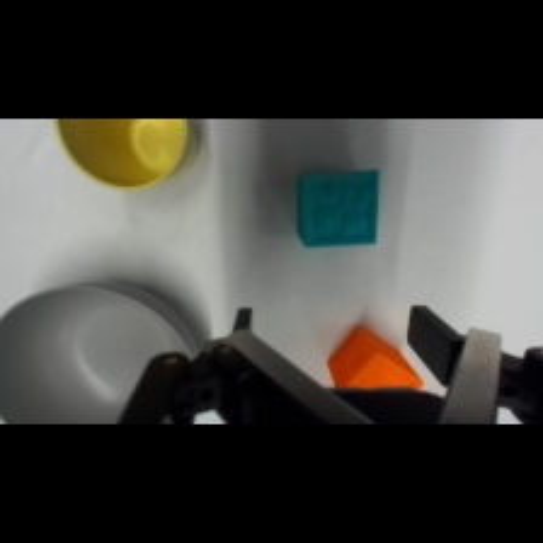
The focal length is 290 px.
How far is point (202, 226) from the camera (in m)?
0.269
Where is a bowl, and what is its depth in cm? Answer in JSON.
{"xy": [86, 352], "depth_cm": 29.5}
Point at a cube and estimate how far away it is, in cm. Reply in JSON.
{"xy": [338, 209], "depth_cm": 21.9}
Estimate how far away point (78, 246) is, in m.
0.271
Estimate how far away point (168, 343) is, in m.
0.295
